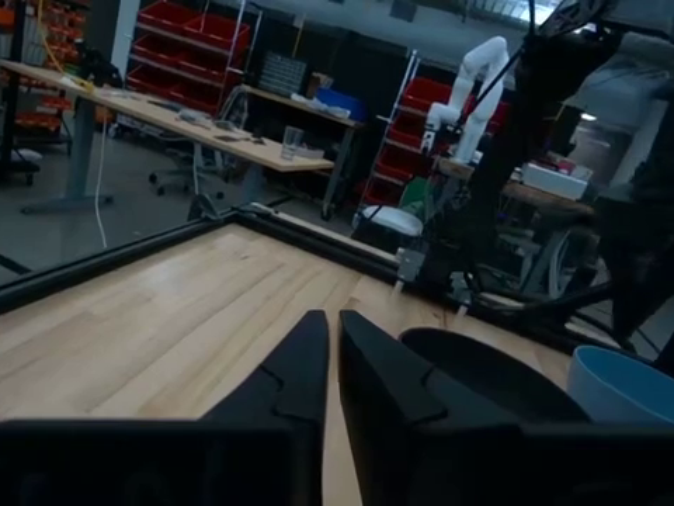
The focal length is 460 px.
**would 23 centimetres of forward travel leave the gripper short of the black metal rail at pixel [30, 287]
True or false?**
true

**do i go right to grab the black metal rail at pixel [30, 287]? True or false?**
false

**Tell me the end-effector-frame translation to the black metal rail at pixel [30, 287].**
left by 26.1 centimetres, down by 11.5 centimetres, forward by 28.9 centimetres

